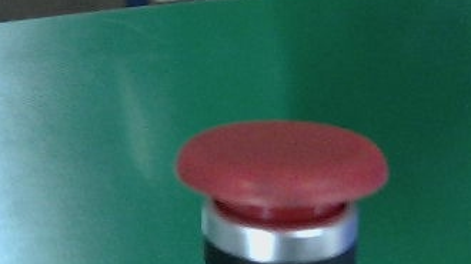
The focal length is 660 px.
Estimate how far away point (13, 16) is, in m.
0.280
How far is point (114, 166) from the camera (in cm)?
22.0
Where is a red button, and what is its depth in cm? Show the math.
Pixel: (269, 171)
Edges: (177, 172), (387, 172)
Apparent span = 387 - 177 = 210 px
Physical span ≈ 4.3 cm
Distance = focal length × physical span / apparent span = 660 × 4.3 / 210 = 13.5 cm
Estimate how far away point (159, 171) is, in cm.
22.1
